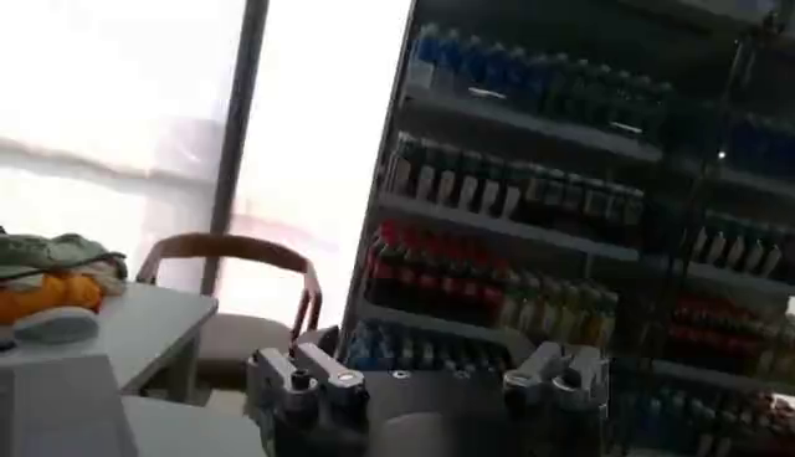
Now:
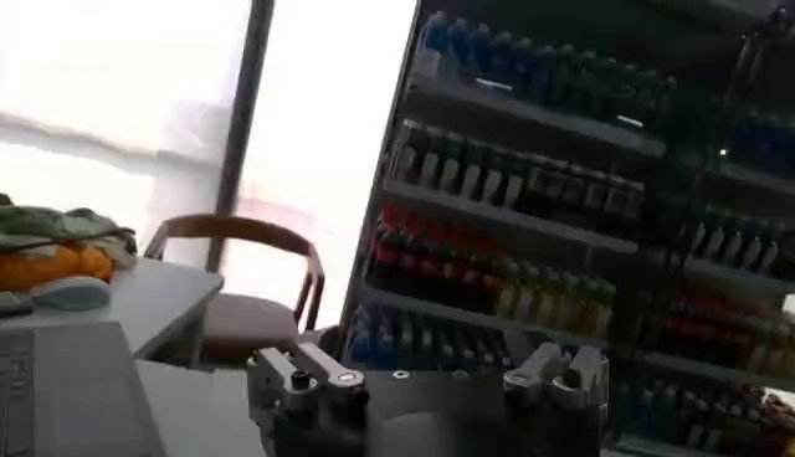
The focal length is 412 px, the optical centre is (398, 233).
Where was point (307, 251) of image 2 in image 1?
[303, 268]
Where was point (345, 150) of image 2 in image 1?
[340, 164]
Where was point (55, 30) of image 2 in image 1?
[44, 52]
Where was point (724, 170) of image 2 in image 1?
[723, 175]
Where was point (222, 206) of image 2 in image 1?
[217, 225]
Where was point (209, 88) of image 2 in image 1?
[201, 104]
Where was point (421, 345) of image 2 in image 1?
[423, 361]
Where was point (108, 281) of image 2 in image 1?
[96, 310]
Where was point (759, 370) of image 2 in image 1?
[767, 376]
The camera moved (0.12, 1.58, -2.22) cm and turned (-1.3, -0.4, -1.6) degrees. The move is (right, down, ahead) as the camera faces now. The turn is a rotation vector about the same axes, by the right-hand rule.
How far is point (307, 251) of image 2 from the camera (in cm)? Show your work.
Same point in image 1: (303, 268)
Lens distortion: small
With the camera's turn undone = (303, 268) rotated by (1.3, 0.4, 1.6) degrees = (305, 256)
Disparity in y = 256 - 251 = 5 px, too small to triangulate
Depth: about 160.2 cm
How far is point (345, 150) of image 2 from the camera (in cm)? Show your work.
Same point in image 1: (340, 164)
Lens distortion: small
With the camera's turn undone = (340, 164) rotated by (1.3, 0.4, 1.6) degrees = (345, 153)
Disparity in y = 153 - 150 = 3 px, too small to triangulate
Depth: about 184.3 cm
